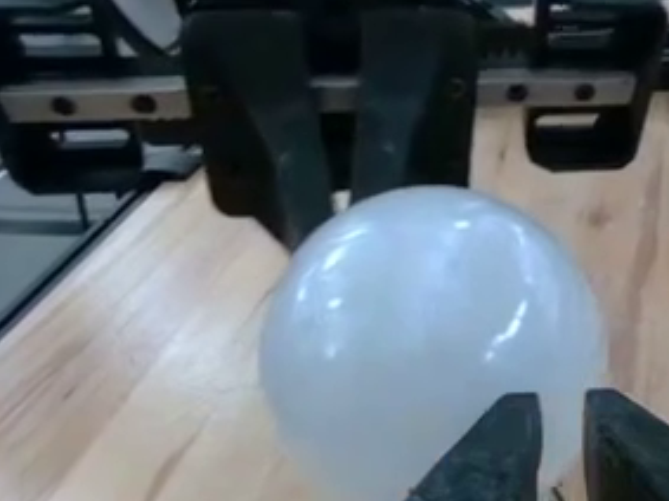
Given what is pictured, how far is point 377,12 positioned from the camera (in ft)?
0.628

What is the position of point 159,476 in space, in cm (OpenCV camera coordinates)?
(-6.5, 8.6, 30.5)

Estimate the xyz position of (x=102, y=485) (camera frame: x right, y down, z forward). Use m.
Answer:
(-0.086, 0.090, 0.308)

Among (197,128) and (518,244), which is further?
(197,128)

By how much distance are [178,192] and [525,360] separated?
1.386ft

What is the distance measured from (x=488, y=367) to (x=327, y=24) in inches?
4.59

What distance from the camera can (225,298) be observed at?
0.397m

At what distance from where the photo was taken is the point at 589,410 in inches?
3.71

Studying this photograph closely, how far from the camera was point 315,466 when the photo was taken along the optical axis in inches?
4.89

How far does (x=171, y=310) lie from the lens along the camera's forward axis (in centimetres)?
40.1

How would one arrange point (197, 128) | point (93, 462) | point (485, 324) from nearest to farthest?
point (485, 324)
point (197, 128)
point (93, 462)

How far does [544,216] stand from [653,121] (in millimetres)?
117

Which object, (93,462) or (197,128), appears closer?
(197,128)

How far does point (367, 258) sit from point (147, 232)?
0.371 m

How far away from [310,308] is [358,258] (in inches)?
0.43

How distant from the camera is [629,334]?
298mm

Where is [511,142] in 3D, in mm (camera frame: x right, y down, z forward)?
(108, -66, 460)

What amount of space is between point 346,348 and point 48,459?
0.821 feet

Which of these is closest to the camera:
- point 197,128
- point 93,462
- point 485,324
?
point 485,324

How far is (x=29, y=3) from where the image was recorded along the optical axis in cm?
20.9

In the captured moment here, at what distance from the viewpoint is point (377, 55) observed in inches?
7.41

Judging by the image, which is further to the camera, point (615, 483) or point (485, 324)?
point (485, 324)

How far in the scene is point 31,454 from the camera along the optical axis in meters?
0.335
